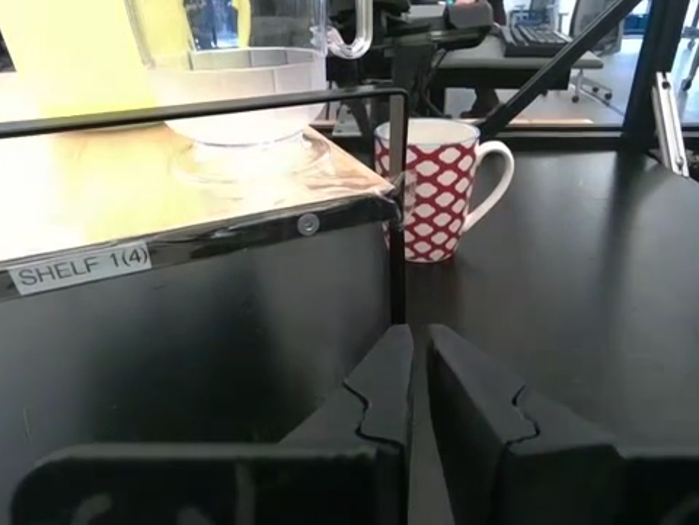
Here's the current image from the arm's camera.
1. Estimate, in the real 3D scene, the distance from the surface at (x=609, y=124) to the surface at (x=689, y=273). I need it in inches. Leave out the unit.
16.1
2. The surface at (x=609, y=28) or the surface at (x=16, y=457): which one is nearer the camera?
surface at (x=16, y=457)
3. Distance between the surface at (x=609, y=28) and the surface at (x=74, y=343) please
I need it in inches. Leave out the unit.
27.5
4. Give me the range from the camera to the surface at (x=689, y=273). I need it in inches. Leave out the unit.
14.3
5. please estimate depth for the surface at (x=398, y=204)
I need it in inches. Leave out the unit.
6.5
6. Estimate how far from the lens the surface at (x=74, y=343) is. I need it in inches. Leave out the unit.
12.9
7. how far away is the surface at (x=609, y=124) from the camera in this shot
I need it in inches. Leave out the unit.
27.1
